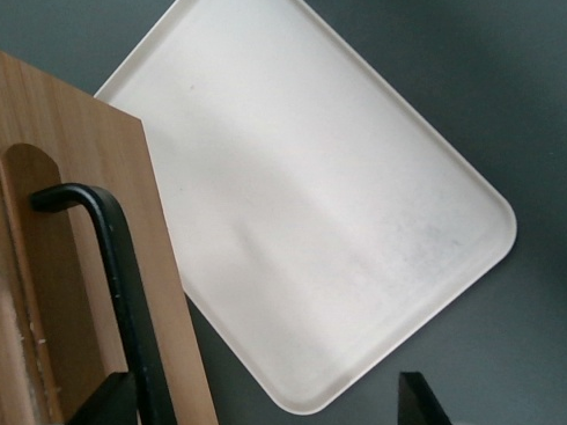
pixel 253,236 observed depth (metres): 0.43
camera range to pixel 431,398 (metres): 0.12
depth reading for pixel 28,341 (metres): 0.15
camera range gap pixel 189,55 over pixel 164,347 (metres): 0.23
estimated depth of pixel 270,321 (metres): 0.42
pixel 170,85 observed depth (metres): 0.46
